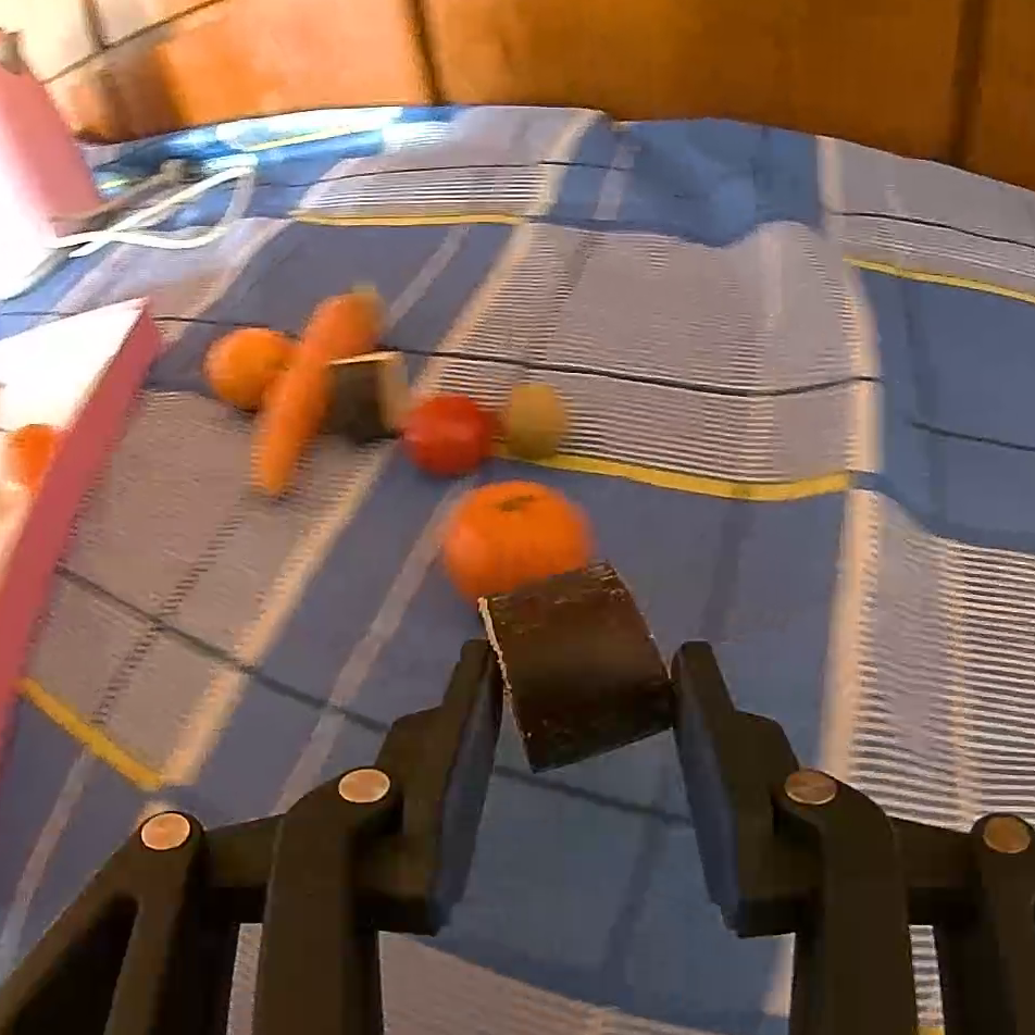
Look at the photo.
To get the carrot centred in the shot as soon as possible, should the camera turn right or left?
left

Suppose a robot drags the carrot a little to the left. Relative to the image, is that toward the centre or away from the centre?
away from the centre

